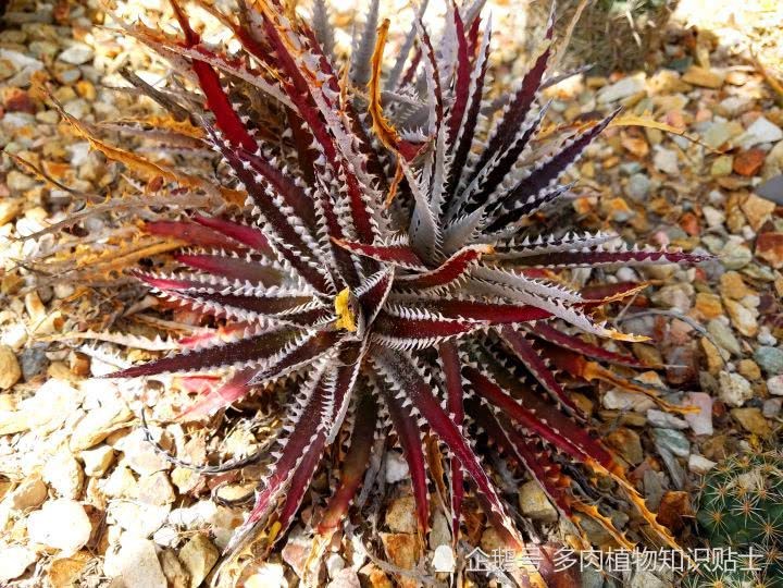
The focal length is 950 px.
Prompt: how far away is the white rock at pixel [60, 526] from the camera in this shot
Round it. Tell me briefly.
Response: About 50 centimetres.

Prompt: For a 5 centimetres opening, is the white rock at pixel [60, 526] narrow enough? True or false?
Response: true

